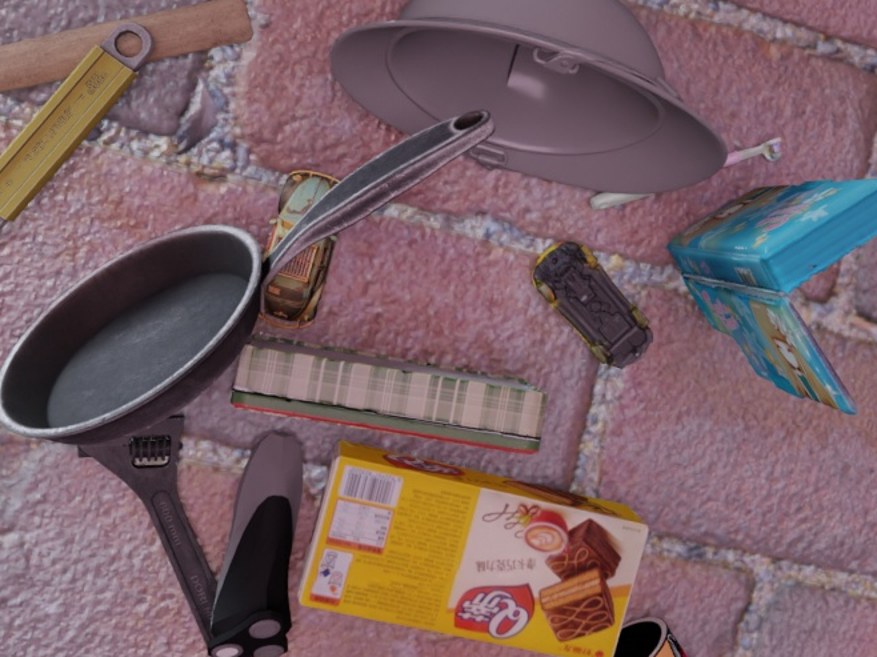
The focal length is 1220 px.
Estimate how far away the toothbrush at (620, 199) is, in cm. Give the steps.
Opposite edges: (590, 207), (783, 146)
True span across the line of sight ~ 15.1 cm
Apparent span = sqrt((783 - 590)**2 + (207 - 146)**2) = 202 px
Distance from the camera = focal length * true span / apparent span = 1220 * 15.1 / 202 = 91.2 cm
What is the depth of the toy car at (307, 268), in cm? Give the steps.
Opposite edges: (317, 172), (284, 327)
True span across the line of sight ~ 11.0 cm
Apparent span = sqrt((317 - 284)**2 + (327 - 172)**2) = 158 px
Distance from the camera = focal length * true span / apparent span = 1220 * 11.0 / 158 = 84.9 cm
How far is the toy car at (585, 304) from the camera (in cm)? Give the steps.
Opposite edges: (546, 249), (640, 357)
True span across the line of sight ~ 10.6 cm
Apparent span = sqrt((640 - 546)**2 + (357 - 249)**2) = 143 px
Distance from the camera = focal length * true span / apparent span = 1220 * 10.6 / 143 = 90.4 cm
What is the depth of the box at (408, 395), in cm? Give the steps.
Opposite edges: (236, 369), (544, 421)
True span across the line of sight ~ 21.2 cm
Apparent span = sqrt((544 - 236)**2 + (421 - 369)**2) = 312 px
Distance from the camera = focal length * true span / apparent span = 1220 * 21.2 / 312 = 82.9 cm
